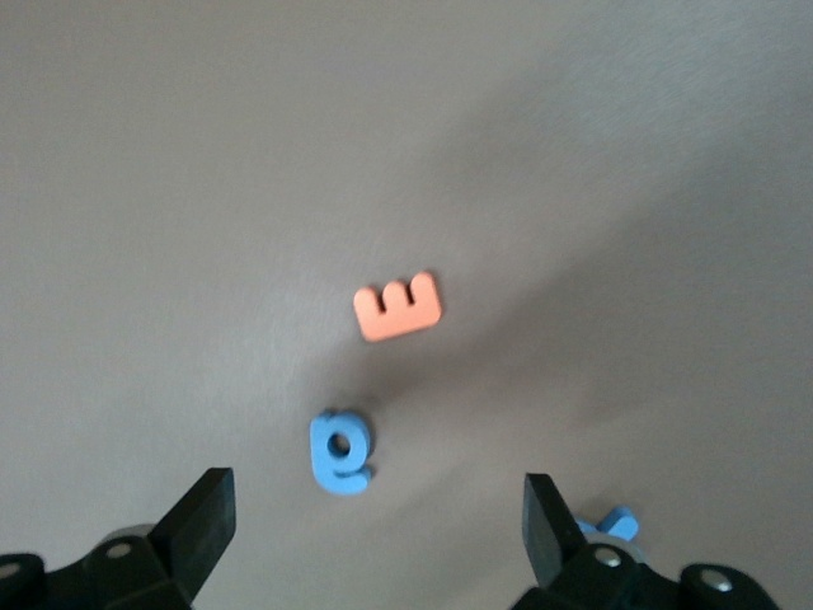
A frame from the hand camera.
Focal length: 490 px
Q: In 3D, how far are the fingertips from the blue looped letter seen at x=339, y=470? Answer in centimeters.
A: approximately 4 centimeters
